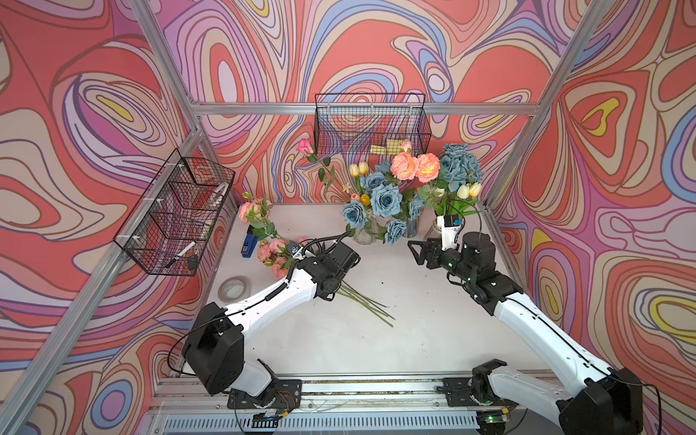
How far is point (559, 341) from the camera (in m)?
0.460
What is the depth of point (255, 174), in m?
1.139
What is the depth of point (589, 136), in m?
0.747
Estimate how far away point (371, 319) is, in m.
0.897
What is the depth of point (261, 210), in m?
0.919
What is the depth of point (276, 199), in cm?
124.6
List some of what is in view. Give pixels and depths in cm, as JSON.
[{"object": "magenta rosebud stem", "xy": [305, 146], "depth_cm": 83.6}]
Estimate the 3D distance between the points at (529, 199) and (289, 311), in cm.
96.8
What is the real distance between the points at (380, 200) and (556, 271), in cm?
64.1
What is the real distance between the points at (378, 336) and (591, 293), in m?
0.615
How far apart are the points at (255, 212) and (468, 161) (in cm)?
70.6
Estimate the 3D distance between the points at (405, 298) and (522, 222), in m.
0.558
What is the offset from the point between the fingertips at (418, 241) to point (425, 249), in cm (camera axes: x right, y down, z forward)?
-0.6, 1.7, -9.8
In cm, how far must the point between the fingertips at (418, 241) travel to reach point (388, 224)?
10.3
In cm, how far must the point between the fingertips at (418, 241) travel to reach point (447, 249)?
11.0
